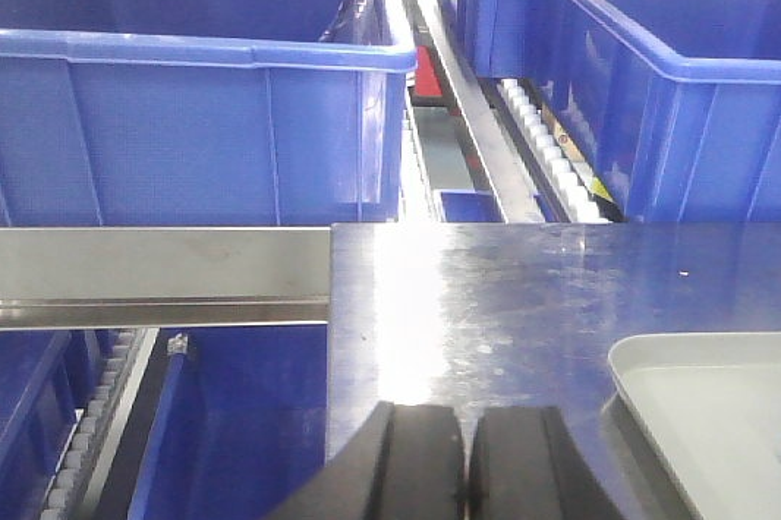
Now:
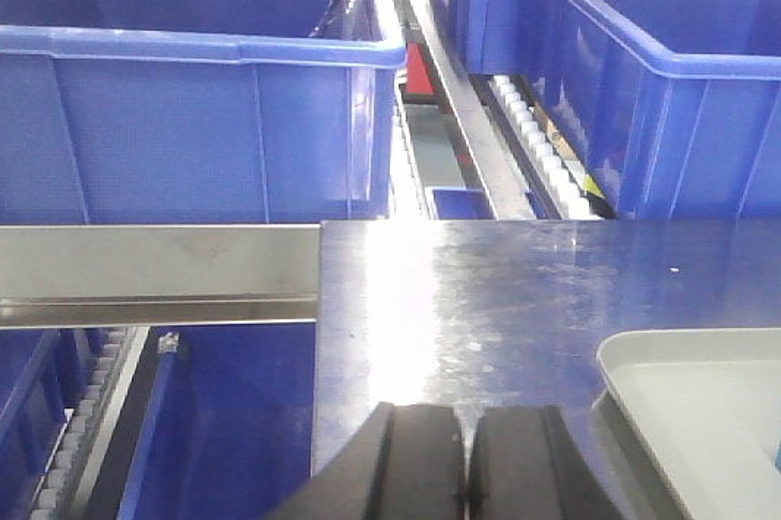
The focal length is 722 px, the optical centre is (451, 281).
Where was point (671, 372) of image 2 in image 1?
[682, 376]
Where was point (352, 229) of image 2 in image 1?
[362, 231]
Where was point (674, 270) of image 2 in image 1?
[684, 273]
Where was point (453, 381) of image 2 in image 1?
[464, 384]
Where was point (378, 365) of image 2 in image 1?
[390, 367]
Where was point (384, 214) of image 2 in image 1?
[394, 217]
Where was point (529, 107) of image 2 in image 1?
[538, 110]
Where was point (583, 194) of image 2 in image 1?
[592, 197]
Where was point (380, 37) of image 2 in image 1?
[390, 41]
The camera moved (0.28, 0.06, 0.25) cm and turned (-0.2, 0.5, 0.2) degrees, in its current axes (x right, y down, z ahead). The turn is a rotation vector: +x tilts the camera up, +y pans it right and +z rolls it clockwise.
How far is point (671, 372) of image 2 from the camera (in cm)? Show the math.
Same point in image 1: (682, 376)
Lens distortion: small
With the camera's turn undone = (682, 376) rotated by (0.2, -0.5, -0.2) degrees = (675, 372)
Shift in x = 675 - 671 = 4 px, too small to triangulate
Estimated depth ≈ 39.7 cm
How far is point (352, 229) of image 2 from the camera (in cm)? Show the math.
Same point in image 1: (362, 231)
Lens distortion: small
With the camera's turn undone = (362, 231) rotated by (0.2, -0.5, -0.2) degrees = (355, 229)
Shift in x = 355 - 352 = 3 px, too small to triangulate
Estimated depth ≈ 56.4 cm
